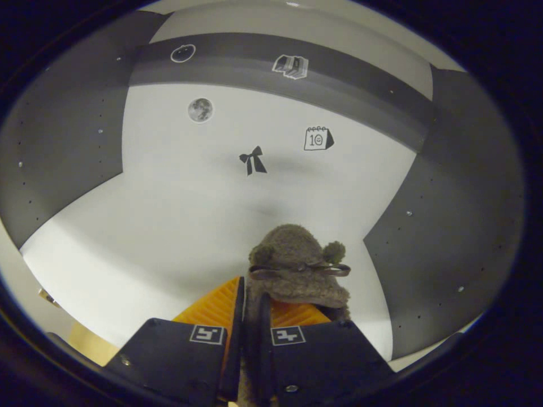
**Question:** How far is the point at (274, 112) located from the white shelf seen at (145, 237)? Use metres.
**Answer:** Approximately 0.245 m

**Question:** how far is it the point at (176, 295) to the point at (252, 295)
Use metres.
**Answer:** Approximately 0.087 m

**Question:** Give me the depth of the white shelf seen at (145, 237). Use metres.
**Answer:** Approximately 0.184 m

